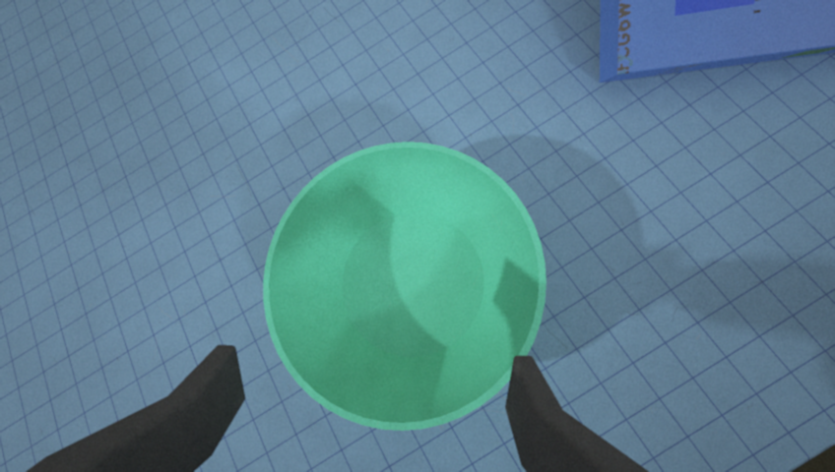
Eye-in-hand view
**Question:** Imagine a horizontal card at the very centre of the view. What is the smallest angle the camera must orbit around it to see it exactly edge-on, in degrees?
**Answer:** 75 degrees

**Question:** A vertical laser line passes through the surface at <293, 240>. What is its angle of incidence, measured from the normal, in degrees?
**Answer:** 69 degrees

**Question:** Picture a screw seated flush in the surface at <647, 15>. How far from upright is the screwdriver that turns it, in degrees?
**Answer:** 27 degrees

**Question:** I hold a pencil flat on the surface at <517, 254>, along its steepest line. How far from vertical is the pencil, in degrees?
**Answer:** 26 degrees

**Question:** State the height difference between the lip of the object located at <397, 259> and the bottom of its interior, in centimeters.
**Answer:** 3.7 cm

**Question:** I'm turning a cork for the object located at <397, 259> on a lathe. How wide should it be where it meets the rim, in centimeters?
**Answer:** 11.2 cm

